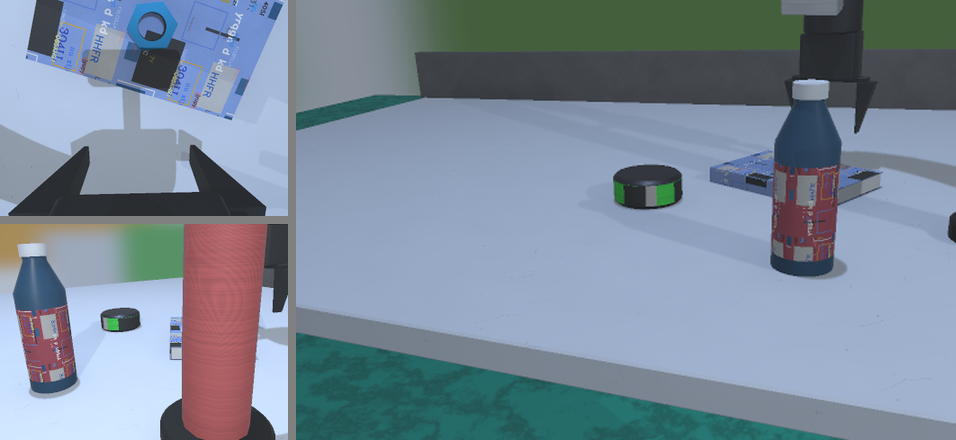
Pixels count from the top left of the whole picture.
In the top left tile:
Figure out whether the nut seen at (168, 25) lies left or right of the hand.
Confirmed: right.
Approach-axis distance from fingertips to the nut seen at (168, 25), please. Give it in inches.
0.5 inches forward.
